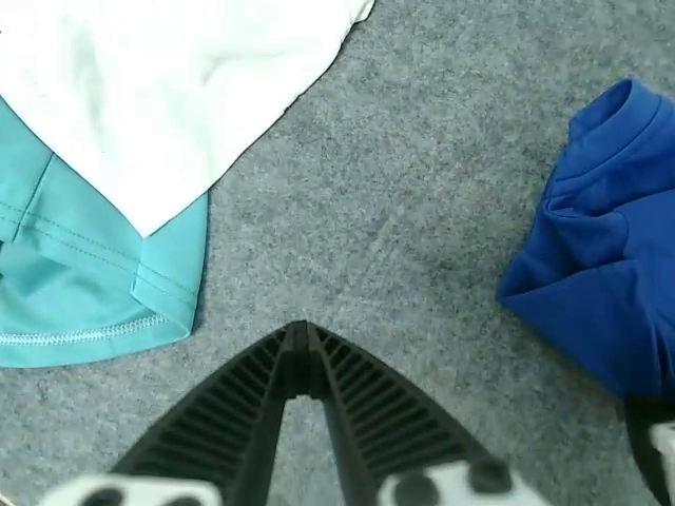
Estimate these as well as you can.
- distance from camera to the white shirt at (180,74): 9.7 inches
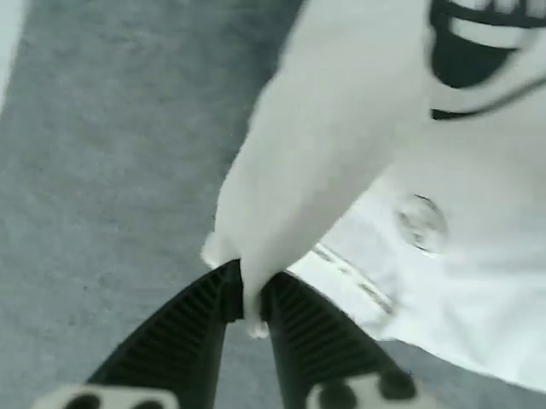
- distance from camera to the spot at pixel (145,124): 10.3 inches
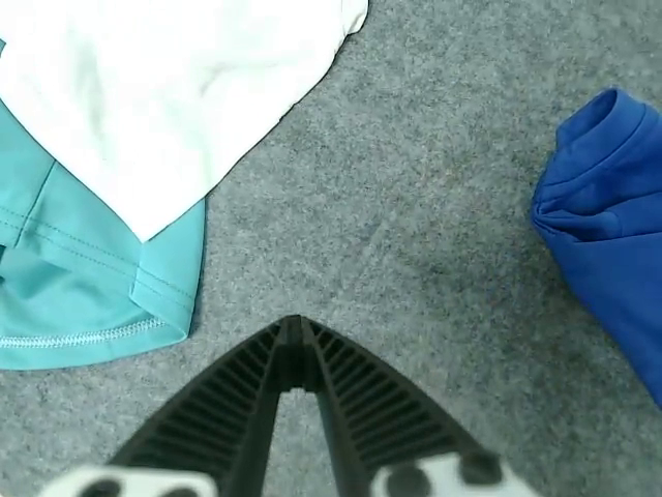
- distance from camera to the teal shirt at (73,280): 10.0 inches
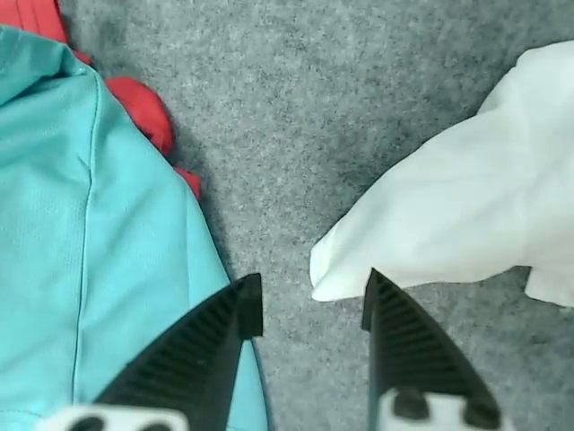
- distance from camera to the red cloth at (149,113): 6.8 inches
